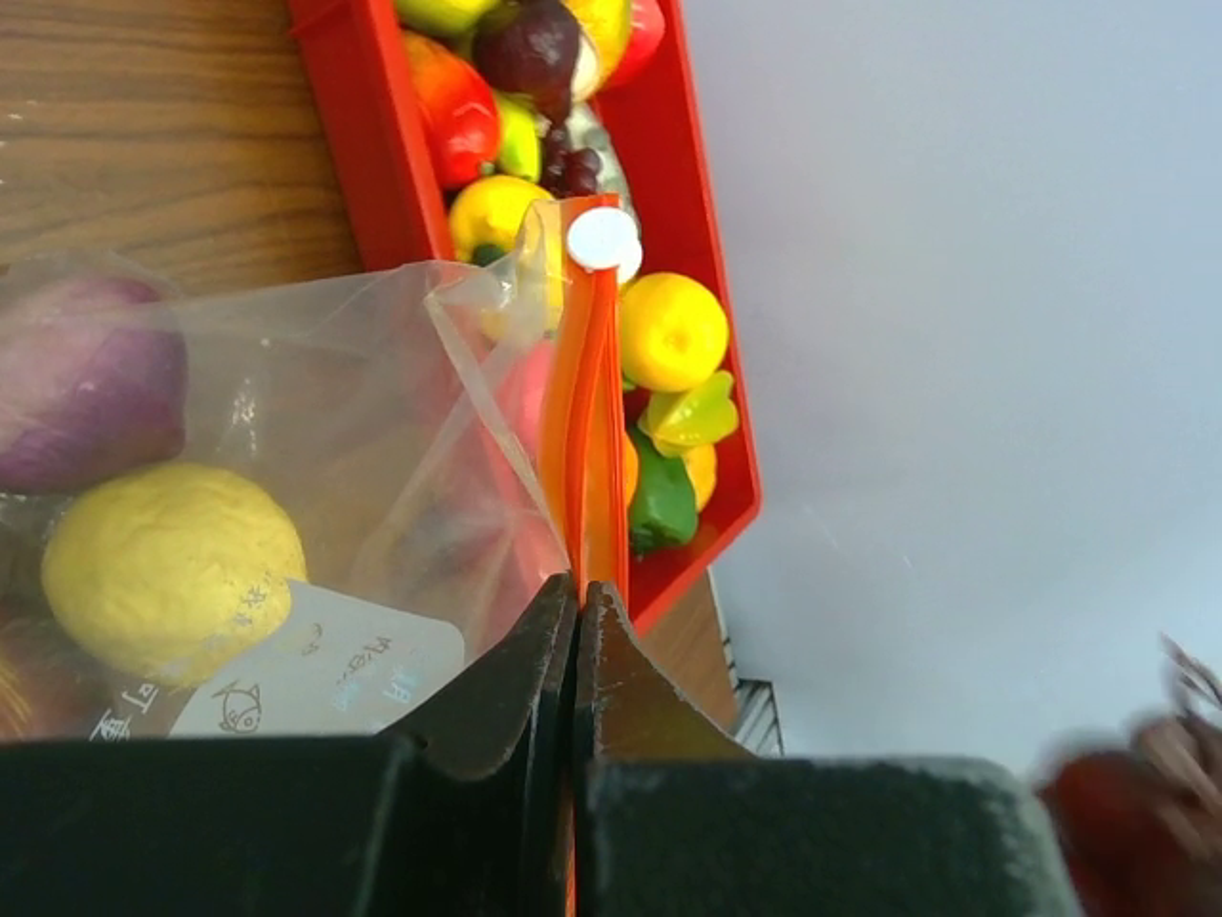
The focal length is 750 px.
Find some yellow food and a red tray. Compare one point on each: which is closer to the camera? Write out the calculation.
Yellow food: at (673, 323), depth ≈ 46.4 cm
Red tray: at (350, 42), depth ≈ 33.5 cm
Comparison: 33.5 < 46.4
Closer to the camera: red tray
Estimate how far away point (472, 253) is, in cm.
34.9
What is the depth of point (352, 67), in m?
0.340
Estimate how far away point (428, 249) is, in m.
0.337
